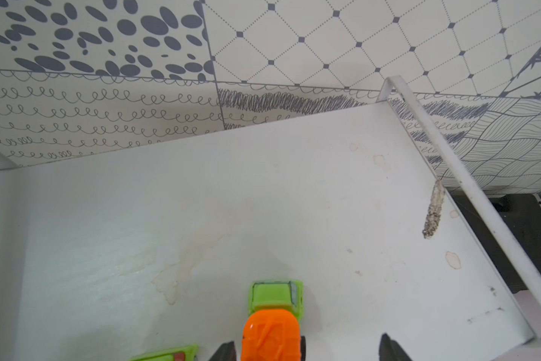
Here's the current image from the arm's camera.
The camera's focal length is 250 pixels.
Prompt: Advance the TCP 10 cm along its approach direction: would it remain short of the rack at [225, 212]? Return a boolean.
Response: False

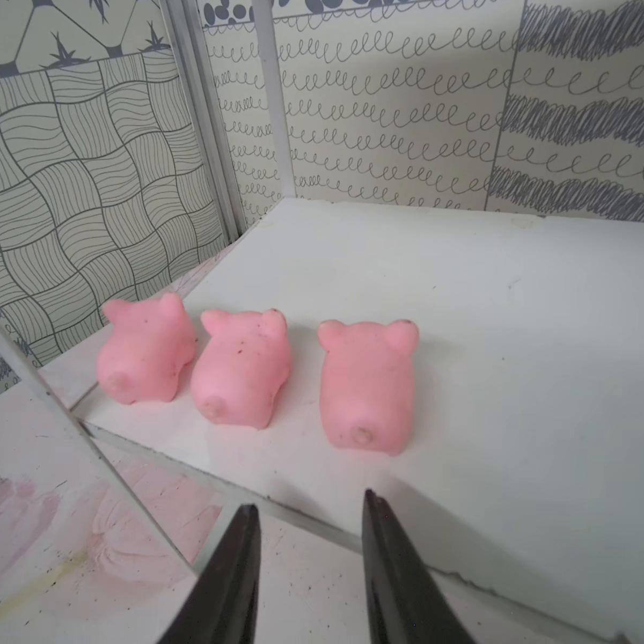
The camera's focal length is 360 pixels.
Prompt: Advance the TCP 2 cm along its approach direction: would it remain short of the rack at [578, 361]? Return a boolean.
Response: True

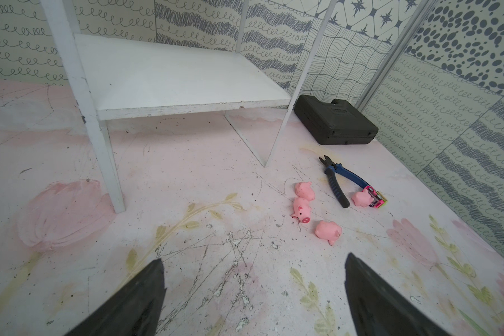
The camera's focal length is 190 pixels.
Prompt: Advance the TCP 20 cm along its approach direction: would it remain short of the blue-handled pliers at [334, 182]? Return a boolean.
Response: True

